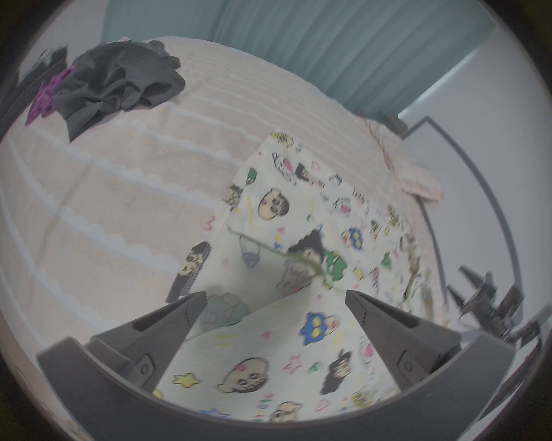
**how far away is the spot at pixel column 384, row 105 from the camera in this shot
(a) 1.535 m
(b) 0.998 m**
b

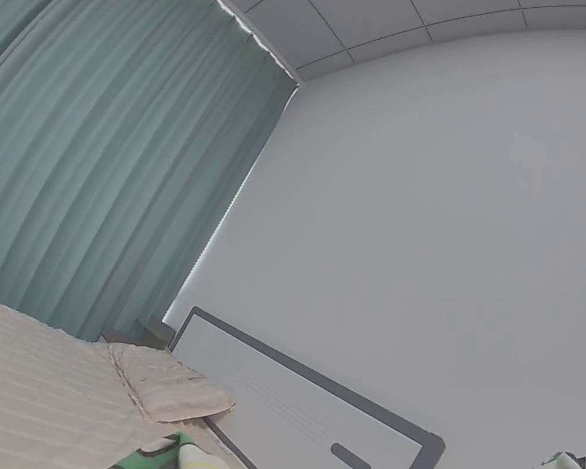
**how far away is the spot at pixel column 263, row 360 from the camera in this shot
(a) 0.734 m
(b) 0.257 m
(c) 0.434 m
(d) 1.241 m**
d

